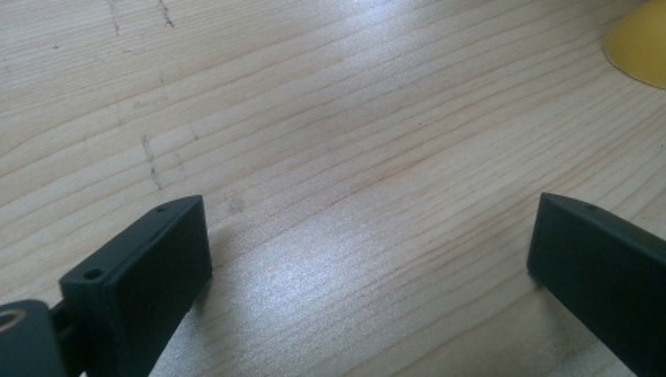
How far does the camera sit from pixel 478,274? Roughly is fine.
Relative to the camera, pixel 478,274 sits at a depth of 4 in.
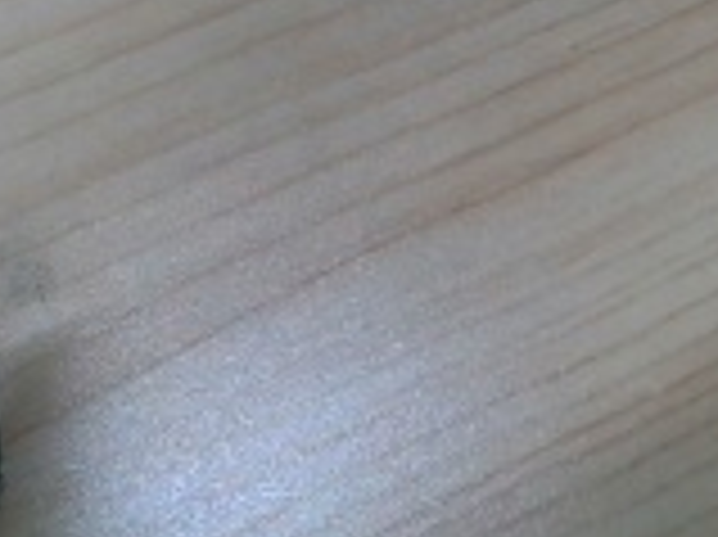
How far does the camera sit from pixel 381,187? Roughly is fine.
Relative to the camera, pixel 381,187 sits at a depth of 4 in.
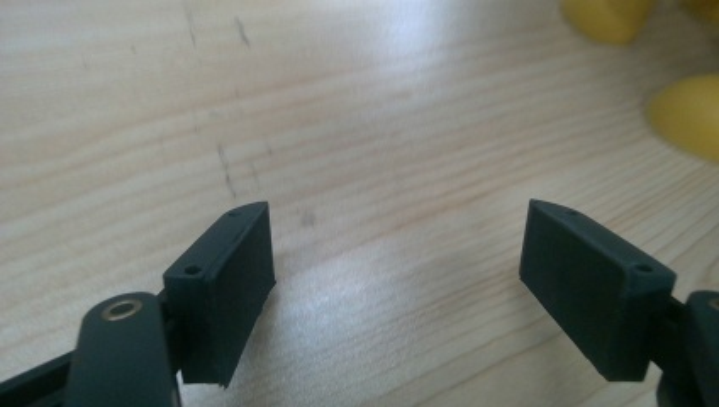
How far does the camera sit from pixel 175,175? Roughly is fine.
Relative to the camera, pixel 175,175 sits at a depth of 5 in.
